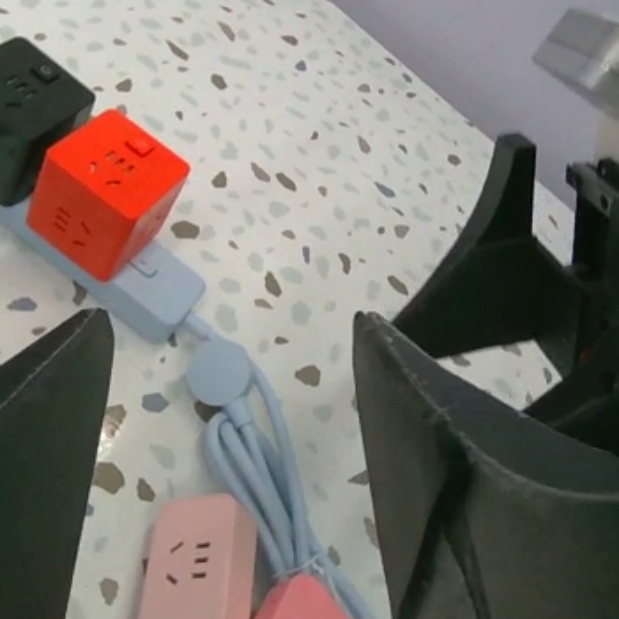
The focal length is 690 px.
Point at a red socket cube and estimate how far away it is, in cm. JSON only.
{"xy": [108, 183], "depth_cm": 35.4}
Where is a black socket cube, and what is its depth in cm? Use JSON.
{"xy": [11, 103], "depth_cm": 35.7}
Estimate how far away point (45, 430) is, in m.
0.102
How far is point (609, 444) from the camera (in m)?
0.222
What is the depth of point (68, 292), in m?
0.403
